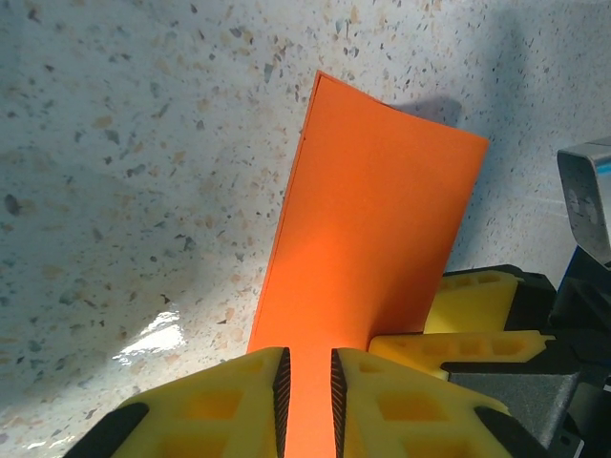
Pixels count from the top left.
**Camera-to-paper at (372, 219) range?
[A] 9.2 inches
[B] 5.4 inches**
[B] 5.4 inches

**Work out how far the spot at pixel (189, 238) is from the camera's viewpoint.
[A] 3.6 inches
[B] 2.1 inches
[C] 10.5 inches
[D] 6.2 inches**
[A] 3.6 inches

**Can you tell how far the spot at pixel (62, 96) is from the camera?
[A] 4.7 inches
[B] 2.6 inches**
[B] 2.6 inches

**Depth of the spot at pixel (548, 48) minus depth of the spot at pixel (395, 17)?
[A] 1.5 inches
[B] 3.7 inches
[C] 2.4 inches
[D] 5.9 inches**
[B] 3.7 inches

**Checking: how far is the spot at pixel (600, 158) from my camera right now?
[A] 10.0 inches
[B] 2.4 inches
[C] 1.2 inches
[D] 4.9 inches**
[D] 4.9 inches

**Can you estimate how far the paper at (372, 219) is from the spot at pixel (195, 301)?
[A] 1.5 inches
[B] 2.7 inches
[C] 0.8 inches
[D] 0.4 inches**
[B] 2.7 inches

